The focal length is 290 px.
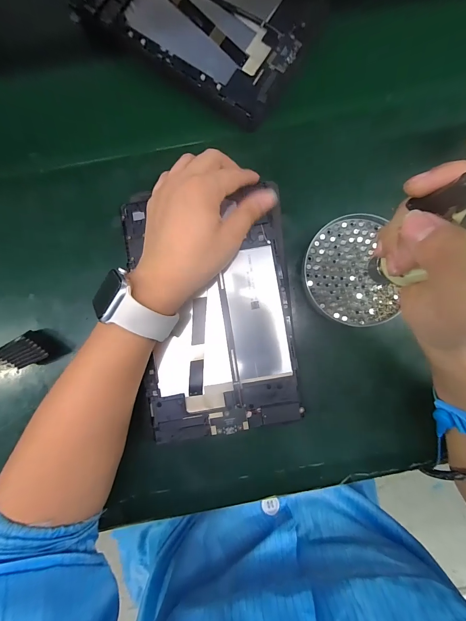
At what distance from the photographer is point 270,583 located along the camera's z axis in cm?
25.8

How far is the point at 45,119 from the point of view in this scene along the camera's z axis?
0.663 metres

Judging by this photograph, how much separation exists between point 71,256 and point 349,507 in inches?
17.17

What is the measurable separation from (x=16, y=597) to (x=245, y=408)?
20.0 centimetres

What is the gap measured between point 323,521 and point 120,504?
22.4 centimetres

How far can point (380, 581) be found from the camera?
0.213 meters

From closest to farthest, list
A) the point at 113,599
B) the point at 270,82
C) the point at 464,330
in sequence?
the point at 464,330, the point at 113,599, the point at 270,82

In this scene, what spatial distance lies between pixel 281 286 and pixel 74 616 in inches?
11.68

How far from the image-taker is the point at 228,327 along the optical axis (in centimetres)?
28.5

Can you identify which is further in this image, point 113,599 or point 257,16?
point 257,16

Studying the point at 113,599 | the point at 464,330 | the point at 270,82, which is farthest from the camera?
the point at 270,82

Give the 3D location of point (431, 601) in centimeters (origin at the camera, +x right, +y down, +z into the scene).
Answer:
(13.6, 19.9, 19.3)

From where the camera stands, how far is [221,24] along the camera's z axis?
305 millimetres

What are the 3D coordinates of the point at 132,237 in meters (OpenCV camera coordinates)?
(-0.101, -0.074, 0.293)

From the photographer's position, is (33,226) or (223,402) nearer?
(223,402)

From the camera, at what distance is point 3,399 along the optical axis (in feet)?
1.035

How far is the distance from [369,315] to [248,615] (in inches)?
10.35

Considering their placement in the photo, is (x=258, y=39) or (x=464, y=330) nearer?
(x=464, y=330)

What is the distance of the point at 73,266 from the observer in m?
0.330

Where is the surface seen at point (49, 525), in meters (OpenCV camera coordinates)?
(-0.138, 0.163, 0.218)

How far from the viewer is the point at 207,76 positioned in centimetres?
30.2

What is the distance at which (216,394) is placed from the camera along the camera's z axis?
283 mm

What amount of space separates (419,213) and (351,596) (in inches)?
10.11
